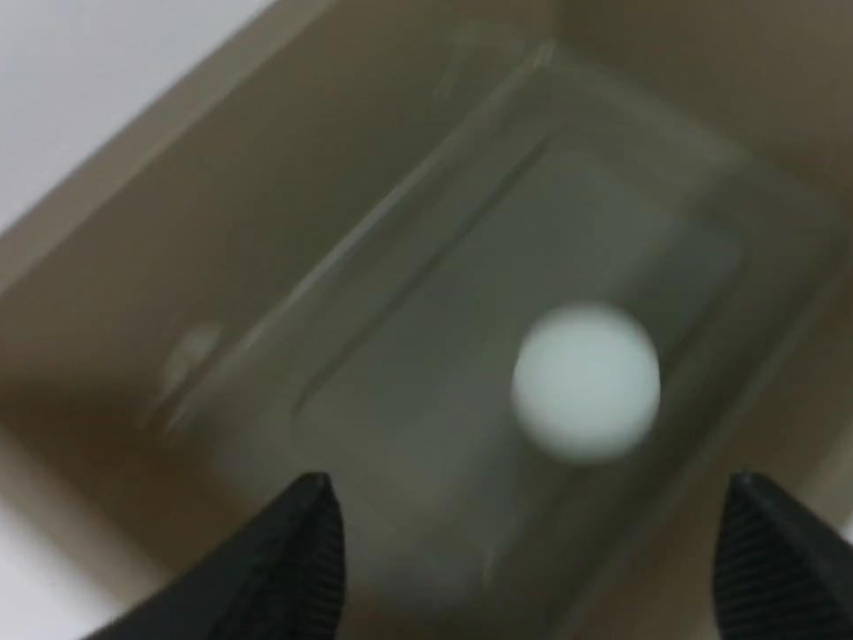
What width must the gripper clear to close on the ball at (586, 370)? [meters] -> 0.058 m
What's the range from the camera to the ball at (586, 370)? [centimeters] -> 30.8 cm
